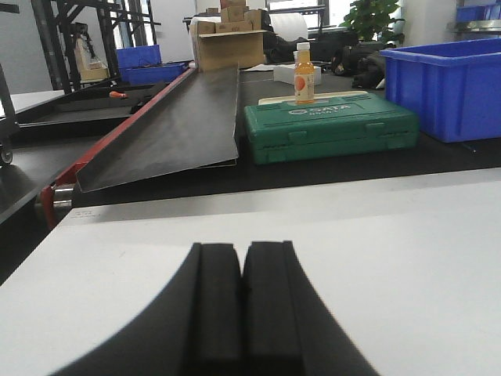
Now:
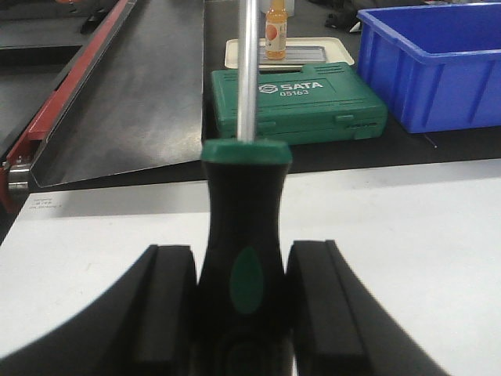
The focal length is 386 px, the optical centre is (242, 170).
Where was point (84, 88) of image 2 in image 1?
[129, 130]
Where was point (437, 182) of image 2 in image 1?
[483, 182]
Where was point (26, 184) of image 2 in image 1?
[69, 201]
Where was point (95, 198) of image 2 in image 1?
[132, 208]
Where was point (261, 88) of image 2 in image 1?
[291, 112]
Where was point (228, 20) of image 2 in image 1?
[260, 91]
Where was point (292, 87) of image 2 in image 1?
[321, 109]
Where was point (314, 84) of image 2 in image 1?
[342, 107]
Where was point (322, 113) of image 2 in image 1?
[352, 122]
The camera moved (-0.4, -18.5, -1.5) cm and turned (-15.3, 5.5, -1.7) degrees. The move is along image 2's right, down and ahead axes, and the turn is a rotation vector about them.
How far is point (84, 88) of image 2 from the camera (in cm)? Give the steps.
Match in image 1: (129, 130)
Lens distortion: small
With the camera's turn undone = (129, 130) rotated by (15.3, -5.5, 1.7) degrees = (81, 12)
Disparity in y = 12 - 88 = -76 px
Pixels from centre = 12 - 170 = -158 px
Depth = (focal length × move down - pixels from centre × move ahead) / disparity = (386 × (-18.5) - (-158) × (-1.5)) / (-76) = (-7141 - 237) / (-76) = -7378 / (-76) = 97.1 cm
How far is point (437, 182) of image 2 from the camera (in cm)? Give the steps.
Match in image 1: (483, 182)
Lens distortion: small
With the camera's turn undone = (483, 182) rotated by (15.3, -5.5, 1.7) degrees = (440, 86)
Disparity in y = 86 - 182 = -96 px
Pixels from centre = 86 - 170 = -84 px
Depth = (focal length × move down - pixels from centre × move ahead) / disparity = (386 × (-18.5) - (-84) × (-1.5)) / (-96) = (-7141 - 126) / (-96) = -7267 / (-96) = 75.7 cm
